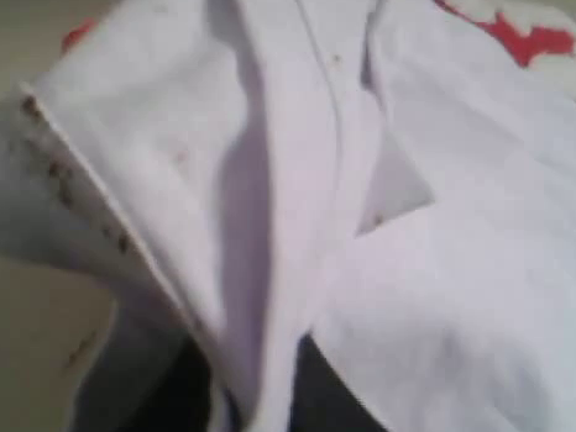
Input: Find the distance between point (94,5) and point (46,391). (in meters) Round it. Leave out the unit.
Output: 0.18
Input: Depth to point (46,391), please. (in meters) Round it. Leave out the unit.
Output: 0.23
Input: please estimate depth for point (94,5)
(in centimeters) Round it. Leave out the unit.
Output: 29
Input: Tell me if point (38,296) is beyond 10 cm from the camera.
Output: yes
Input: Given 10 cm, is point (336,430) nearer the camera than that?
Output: yes
